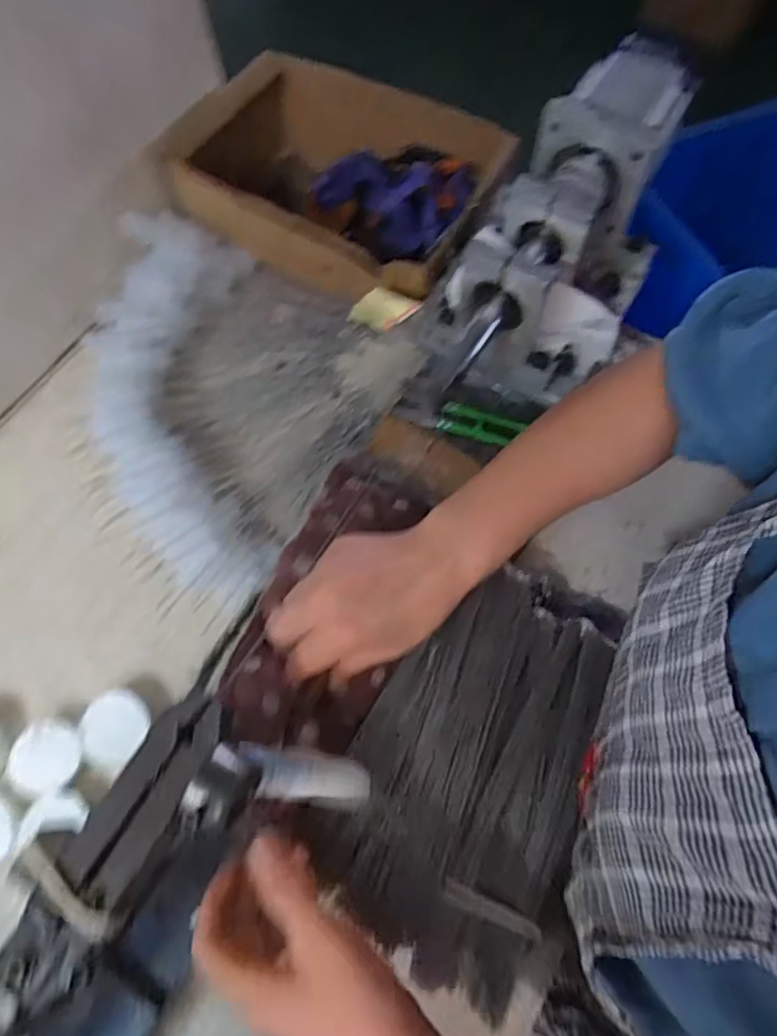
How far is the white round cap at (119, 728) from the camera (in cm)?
44.0
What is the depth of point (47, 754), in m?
0.426
